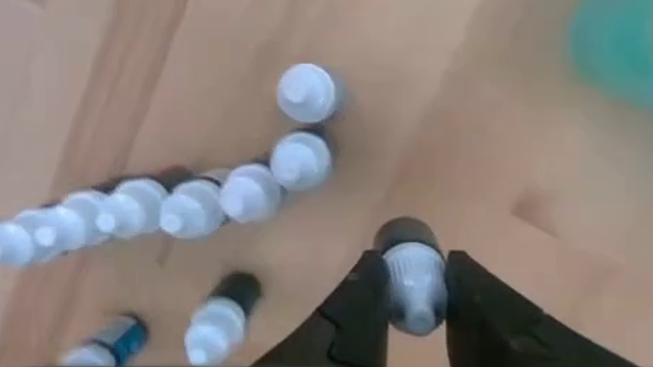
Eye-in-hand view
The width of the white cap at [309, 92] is 2 cm.
